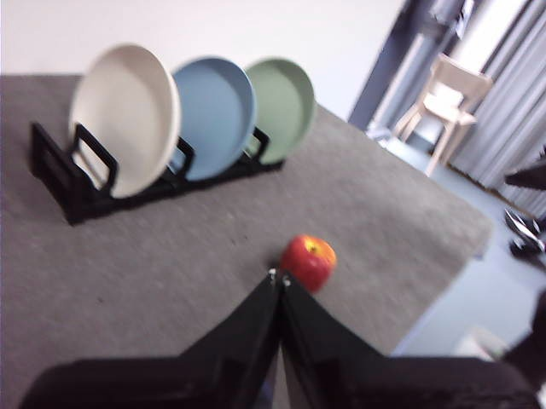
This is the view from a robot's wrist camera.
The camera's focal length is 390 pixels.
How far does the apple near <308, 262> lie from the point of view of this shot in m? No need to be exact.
Maybe 0.48 meters.
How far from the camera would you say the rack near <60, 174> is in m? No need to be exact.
Its depth is about 0.50 meters.
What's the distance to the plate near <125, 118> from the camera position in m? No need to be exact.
About 0.54 meters.
